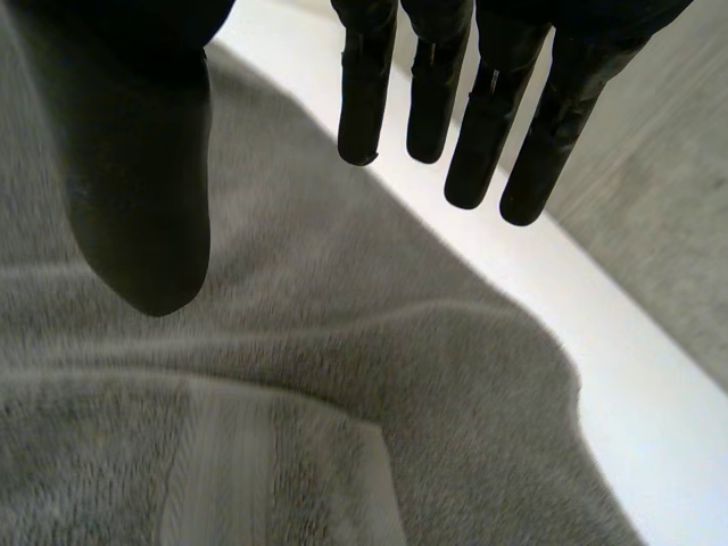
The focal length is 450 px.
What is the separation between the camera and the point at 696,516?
1.024ft

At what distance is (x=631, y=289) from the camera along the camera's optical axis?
548 mm

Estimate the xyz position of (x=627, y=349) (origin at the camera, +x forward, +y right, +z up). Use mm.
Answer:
(445, 267, -81)

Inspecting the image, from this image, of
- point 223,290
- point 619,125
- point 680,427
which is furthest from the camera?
point 619,125

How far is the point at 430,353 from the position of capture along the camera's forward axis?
28.0cm

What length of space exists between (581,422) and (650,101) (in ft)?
1.31

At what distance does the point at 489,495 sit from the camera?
235 millimetres

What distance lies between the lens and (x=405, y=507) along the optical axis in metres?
0.21

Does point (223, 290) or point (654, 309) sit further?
point (654, 309)

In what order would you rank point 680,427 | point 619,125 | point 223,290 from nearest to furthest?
1. point 223,290
2. point 680,427
3. point 619,125

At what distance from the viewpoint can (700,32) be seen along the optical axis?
0.47 meters

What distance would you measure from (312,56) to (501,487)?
0.58 m

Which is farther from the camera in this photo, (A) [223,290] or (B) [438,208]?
(B) [438,208]

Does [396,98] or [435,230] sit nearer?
[435,230]

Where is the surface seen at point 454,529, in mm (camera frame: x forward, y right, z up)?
(215, 46, -126)

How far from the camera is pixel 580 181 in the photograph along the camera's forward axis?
0.58m

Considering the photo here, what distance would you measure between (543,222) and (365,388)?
43.4 centimetres

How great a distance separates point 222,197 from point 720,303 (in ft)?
1.73

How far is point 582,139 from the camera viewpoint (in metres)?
0.57

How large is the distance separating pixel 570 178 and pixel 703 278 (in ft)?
0.63

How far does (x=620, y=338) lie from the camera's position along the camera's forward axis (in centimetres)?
45.6

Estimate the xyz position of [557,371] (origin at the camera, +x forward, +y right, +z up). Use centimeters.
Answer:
(30.6, 13.6, -7.0)

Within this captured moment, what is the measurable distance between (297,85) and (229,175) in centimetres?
25.8
